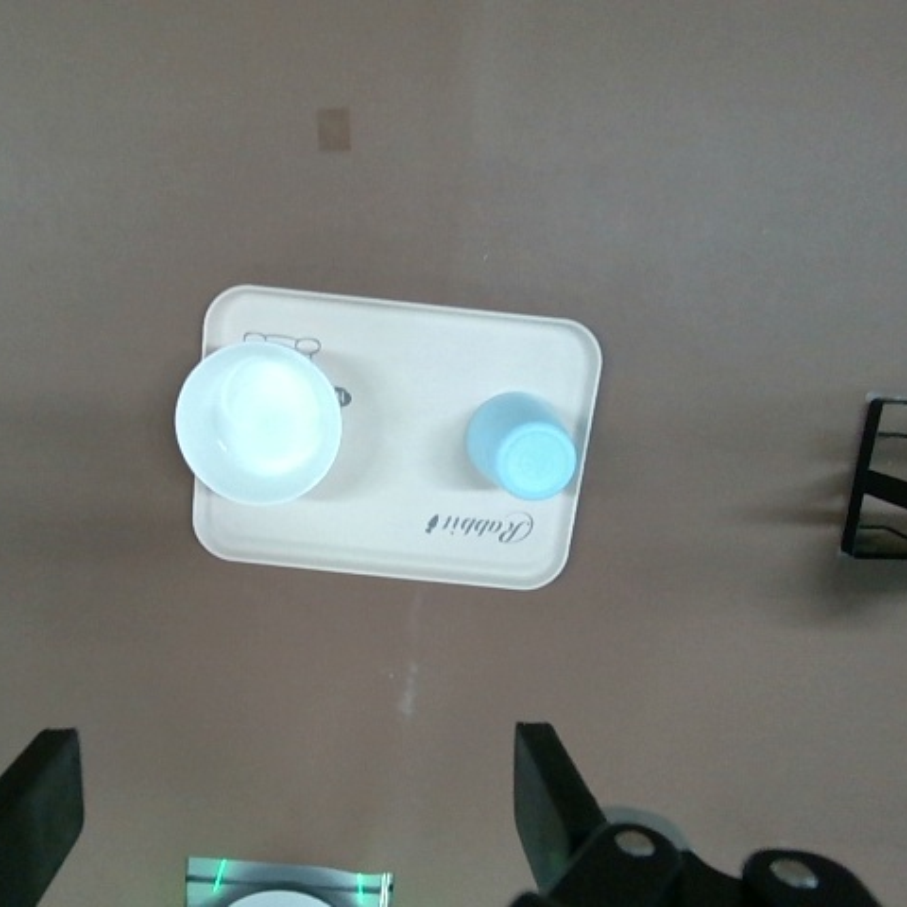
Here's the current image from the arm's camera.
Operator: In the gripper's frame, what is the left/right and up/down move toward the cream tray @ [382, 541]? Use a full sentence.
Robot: The alignment correction needed for the cream tray @ [382, 541] in the gripper's own frame is 0.038 meters right and 0.041 meters down.
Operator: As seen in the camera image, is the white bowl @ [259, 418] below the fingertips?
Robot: No.
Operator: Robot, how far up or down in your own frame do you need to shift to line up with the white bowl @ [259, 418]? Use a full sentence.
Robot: Looking through the wrist camera, the vertical separation between the gripper's forward line and the white bowl is 0.060 meters up.
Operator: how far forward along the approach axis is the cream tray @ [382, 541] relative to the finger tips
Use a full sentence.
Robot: Along the tool axis, the cream tray sits beyond the tool tip by 0.434 meters.
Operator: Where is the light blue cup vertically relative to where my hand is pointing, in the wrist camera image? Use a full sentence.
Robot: The up/down offset of the light blue cup from the tool axis, in the gripper's own frame, is 0.045 meters up.
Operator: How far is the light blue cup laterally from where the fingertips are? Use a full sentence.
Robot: Taken left-right from the claw, the light blue cup is located 0.125 meters right.
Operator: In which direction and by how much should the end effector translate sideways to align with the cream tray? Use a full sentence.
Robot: The side-to-side move that centers the gripper on the cream tray is 0.038 meters right.
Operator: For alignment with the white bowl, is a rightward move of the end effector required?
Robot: no
